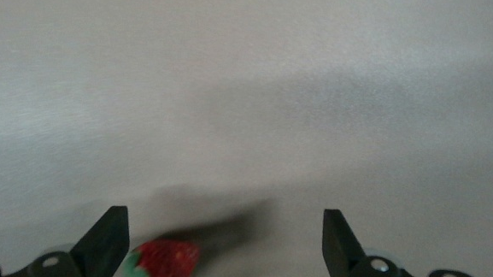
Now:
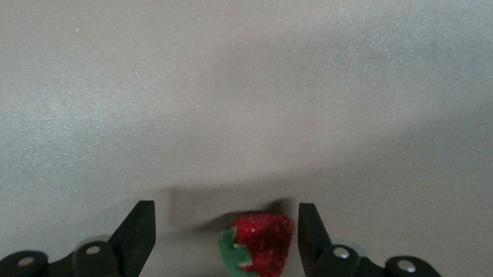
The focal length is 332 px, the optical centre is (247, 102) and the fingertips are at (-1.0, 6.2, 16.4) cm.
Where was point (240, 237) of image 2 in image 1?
[142, 260]
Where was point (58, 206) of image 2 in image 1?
out of view
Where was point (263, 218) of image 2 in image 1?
[167, 244]
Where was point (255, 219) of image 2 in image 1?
[158, 244]
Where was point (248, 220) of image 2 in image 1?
[152, 245]
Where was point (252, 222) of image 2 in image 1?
[156, 247]
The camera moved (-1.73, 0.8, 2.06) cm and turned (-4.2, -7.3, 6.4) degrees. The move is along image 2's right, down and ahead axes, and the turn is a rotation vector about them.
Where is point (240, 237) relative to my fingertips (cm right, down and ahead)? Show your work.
Same point in image 1: (142, 260)
Lens distortion: small
Without the rotation = (142, 260) rotated by (4.2, 7.3, -6.4) degrees = (205, 235)
Shift in x = 205 − 240 = -35 px
Pixels from centre = 205 − 247 = -42 px
Depth = (focal length × move right − pixels from centre × move ahead) ÷ shift = (332 × (-1.73) − (-42) × 2.06) ÷ (-35) = (-574.36 − (-86.52)) ÷ (-35) = -487.84 ÷ (-35) = 13.9 cm
Right of the camera = (x − centre x) × depth ÷ focal length = (240 − 247) × 13.9 ÷ 332 = -0.3 cm
Down from the camera = (y − centre y) × depth ÷ focal length = (237 − 102) × 13.9 ÷ 332 = 5.7 cm
From the fingertips = (right, down, depth) − fingertips = (-0.3, 5.7, 13.9) − (-1.0, 6.2, 16.4) = (0.7, -0.5, -2.5) cm
Between the fingers? yes
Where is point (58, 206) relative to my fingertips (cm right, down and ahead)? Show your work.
Same point in image 1: out of view, so can't triangulate
Depth by eye ≈ 16.1 cm
Right of the camera = (x − centre x) × depth ÷ focal length = (58 − 247) × 16.1 ÷ 332 = -9.2 cm
Down from the camera = (y − centre y) × depth ÷ focal length = (206 − 102) × 16.1 ÷ 332 = 5.0 cm
From the fingertips = (right, down, depth) − fingertips = (-9.2, 5.0, 16.1) − (-1.0, 6.2, 16.4) = (-8.2, -1.2, -0.3) cm
Between the fingers? no
